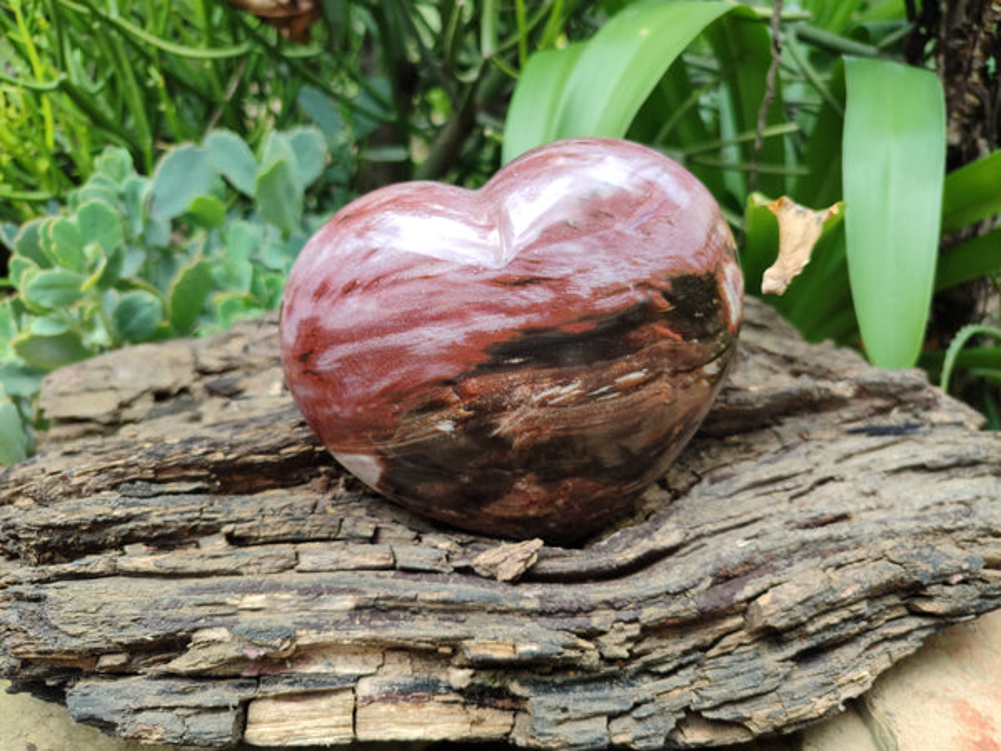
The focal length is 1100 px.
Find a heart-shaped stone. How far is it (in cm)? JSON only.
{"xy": [516, 336], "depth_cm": 29.3}
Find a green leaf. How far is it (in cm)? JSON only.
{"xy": [893, 202], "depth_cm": 37.8}
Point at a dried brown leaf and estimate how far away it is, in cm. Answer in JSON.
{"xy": [793, 241], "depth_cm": 34.9}
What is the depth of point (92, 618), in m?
0.287
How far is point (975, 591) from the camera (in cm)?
31.1
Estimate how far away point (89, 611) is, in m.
0.288
